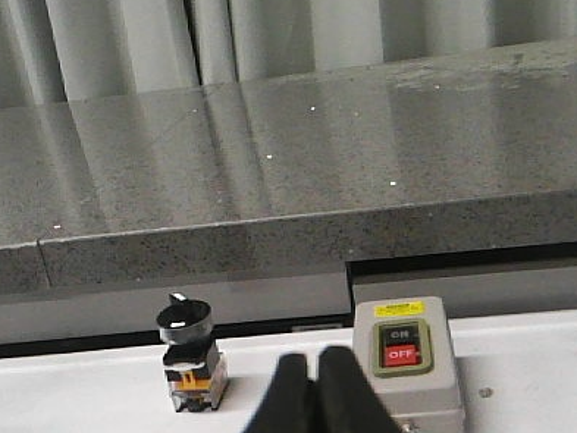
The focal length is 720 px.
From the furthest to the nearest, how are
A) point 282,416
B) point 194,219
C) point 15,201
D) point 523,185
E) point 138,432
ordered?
point 15,201, point 194,219, point 523,185, point 138,432, point 282,416

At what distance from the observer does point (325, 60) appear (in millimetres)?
1142

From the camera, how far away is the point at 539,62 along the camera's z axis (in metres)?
0.900

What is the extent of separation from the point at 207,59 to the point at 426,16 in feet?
1.132

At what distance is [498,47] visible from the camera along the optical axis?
1048mm

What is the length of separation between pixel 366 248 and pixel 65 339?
9.96 inches

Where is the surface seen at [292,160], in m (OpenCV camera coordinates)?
(0.004, -0.050, 0.644)

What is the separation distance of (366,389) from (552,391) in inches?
14.67

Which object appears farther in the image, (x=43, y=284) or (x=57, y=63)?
(x=57, y=63)

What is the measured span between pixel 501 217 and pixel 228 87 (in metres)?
0.665

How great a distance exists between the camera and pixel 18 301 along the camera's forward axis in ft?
1.854

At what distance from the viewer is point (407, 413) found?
0.377m

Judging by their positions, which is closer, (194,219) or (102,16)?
(194,219)

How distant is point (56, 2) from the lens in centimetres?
110.7

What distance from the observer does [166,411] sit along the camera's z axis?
1.564 ft

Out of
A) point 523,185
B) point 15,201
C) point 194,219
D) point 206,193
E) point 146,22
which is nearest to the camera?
point 523,185

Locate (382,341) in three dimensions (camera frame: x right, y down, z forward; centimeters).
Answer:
(5.4, 7.2, 41.6)

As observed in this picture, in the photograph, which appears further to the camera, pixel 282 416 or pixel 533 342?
pixel 533 342

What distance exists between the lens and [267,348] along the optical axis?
1.738 feet

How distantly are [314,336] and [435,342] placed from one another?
14.3cm

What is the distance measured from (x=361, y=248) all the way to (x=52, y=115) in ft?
2.285

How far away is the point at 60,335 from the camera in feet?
1.888

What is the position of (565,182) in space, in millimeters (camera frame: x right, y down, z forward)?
(187, -23, 484)
